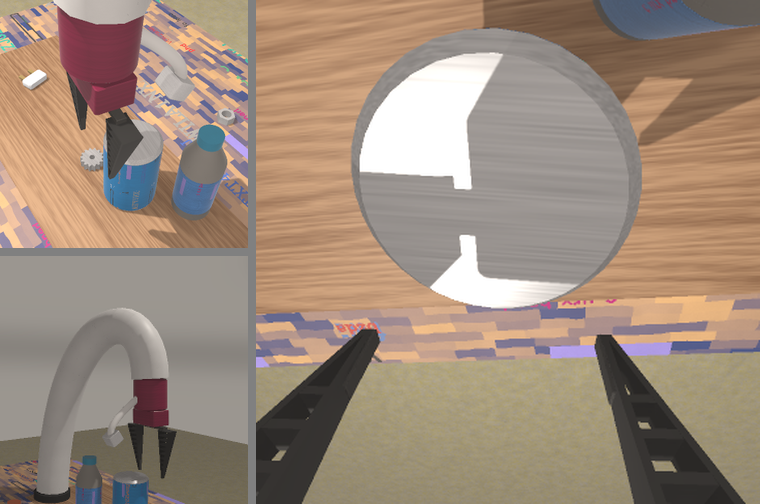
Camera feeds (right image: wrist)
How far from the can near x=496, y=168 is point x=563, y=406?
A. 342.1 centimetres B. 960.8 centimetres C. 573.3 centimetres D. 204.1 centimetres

D. 204.1 centimetres

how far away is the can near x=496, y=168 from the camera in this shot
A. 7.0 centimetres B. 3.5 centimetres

A. 7.0 centimetres

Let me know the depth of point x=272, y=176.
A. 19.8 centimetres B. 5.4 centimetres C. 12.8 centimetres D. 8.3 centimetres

A. 19.8 centimetres

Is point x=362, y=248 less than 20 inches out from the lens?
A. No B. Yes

B. Yes

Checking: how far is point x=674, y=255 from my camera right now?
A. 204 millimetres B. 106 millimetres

A. 204 millimetres

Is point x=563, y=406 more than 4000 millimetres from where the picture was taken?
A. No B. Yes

A. No

